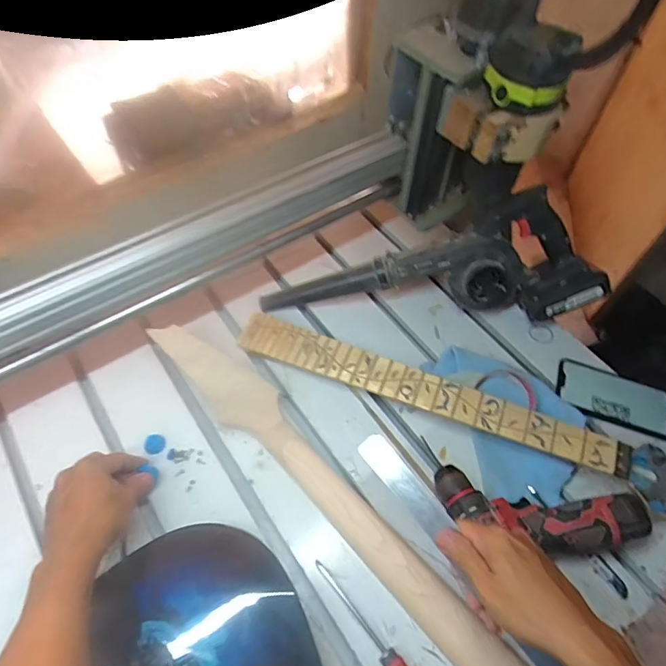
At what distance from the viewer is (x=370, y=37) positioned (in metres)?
0.867

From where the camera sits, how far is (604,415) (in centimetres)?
61.2

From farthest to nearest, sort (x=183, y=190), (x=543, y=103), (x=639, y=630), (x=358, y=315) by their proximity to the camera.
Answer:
(x=639, y=630)
(x=183, y=190)
(x=358, y=315)
(x=543, y=103)

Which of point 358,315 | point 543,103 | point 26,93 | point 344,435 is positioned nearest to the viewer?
point 543,103

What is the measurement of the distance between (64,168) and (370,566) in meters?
0.899

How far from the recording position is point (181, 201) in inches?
33.58

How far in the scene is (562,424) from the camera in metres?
0.565

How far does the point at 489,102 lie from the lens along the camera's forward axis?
0.490m

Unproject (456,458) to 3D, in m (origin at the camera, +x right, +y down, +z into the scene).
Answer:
(0.154, 0.157, 0.586)

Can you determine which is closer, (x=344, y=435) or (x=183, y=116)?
(x=344, y=435)

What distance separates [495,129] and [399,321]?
305 mm

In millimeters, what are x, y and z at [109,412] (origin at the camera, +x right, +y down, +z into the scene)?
(-292, 104, 619)

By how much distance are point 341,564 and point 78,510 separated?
0.899ft

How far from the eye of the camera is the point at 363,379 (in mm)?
608

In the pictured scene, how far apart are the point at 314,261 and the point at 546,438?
43.5cm

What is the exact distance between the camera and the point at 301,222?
0.607 metres

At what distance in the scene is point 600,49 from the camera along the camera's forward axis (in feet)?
1.769

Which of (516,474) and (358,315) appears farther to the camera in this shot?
(358,315)

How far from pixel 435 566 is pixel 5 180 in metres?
0.964

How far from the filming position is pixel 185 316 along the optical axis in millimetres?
699

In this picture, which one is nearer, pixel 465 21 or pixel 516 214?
pixel 465 21

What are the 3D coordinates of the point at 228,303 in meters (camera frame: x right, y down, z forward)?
(-0.157, -0.044, 0.708)

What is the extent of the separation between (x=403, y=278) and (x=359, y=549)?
34.6 centimetres
